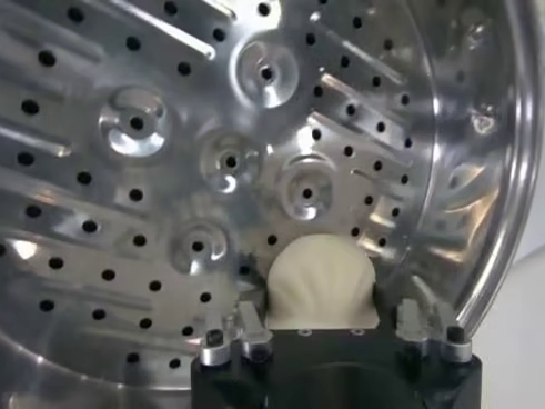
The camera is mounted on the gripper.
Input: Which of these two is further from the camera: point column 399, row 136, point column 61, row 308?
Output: point column 399, row 136
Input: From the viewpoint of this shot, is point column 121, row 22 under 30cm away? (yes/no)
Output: yes
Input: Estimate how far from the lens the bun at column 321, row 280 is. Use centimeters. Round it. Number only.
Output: 22
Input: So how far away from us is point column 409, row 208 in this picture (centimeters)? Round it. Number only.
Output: 25
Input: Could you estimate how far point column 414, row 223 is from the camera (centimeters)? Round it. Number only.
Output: 26
